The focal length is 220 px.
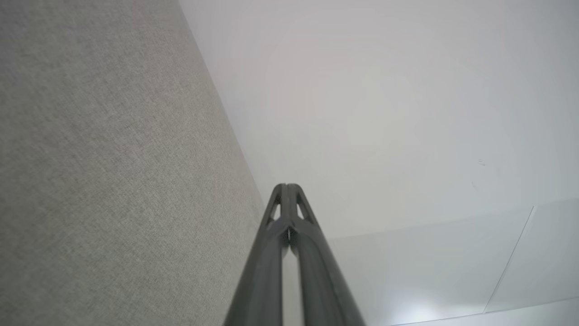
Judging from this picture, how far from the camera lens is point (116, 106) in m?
0.177

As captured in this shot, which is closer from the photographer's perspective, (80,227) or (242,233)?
(80,227)

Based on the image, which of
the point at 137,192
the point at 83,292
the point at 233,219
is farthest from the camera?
the point at 233,219

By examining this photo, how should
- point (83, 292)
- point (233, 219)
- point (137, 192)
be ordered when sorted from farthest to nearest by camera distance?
point (233, 219)
point (137, 192)
point (83, 292)

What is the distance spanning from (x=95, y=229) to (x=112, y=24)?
0.173 m

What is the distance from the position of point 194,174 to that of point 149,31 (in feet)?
0.535

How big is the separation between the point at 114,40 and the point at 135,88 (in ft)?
0.139

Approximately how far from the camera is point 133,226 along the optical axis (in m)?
0.170

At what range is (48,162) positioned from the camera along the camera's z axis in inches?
4.97

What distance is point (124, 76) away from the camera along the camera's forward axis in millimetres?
192

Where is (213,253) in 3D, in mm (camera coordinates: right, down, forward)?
(-88, 117, 259)

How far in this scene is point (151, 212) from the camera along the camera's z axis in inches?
7.43

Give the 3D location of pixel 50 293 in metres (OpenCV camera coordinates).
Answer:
(-0.134, 0.078, 0.116)

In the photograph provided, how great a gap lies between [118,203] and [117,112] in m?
0.073

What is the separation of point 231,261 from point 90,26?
28.4cm

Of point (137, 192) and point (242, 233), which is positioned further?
point (242, 233)

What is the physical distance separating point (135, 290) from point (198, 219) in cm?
8.9

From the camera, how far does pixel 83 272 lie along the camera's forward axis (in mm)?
133

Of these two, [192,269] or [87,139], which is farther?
[192,269]

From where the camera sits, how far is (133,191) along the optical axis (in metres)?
0.176

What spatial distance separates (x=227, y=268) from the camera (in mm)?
280

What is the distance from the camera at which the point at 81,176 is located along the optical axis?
0.466 ft

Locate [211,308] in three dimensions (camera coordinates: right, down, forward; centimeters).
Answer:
(-8.4, 16.9, 23.8)
